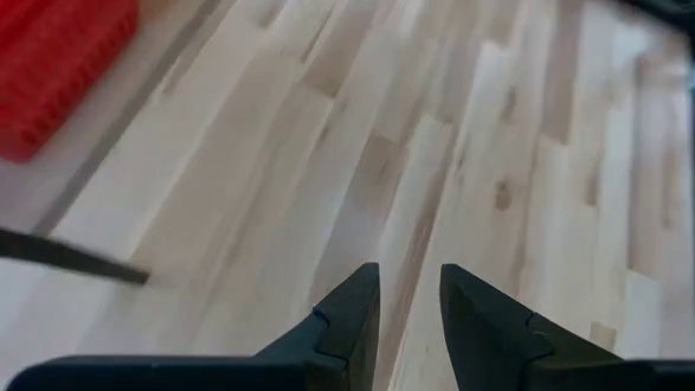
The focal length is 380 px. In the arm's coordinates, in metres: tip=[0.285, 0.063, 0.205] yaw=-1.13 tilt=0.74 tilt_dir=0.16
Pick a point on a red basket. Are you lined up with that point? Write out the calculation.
Red basket: at (64, 34)
Where the gripper would land, going straight down: (326, 332)
Gap right in the image ≈ -0.125 m
Gap up in the image ≈ 0.092 m
Image right, in the arm's axes = (cos(yaw), sin(yaw)) = (cos(-1.13), sin(-1.13)) = (0.427, -0.904)
Image up, in the arm's axes = (-sin(yaw), cos(yaw)) = (0.904, 0.427)
Move = gap right · image right + gap up · image up = -0.125 · (0.427, -0.904) + 0.092 · (0.904, 0.427) = (0.030, 0.152) m
New position = tip + move = (0.285, 0.063) + (0.030, 0.152) = (0.315, 0.215) m
Distance to move = √(0.030² + 0.152²) = 0.155 m
Lined up (within 0.02 m)? 0.155 ≥ 0.02, so no
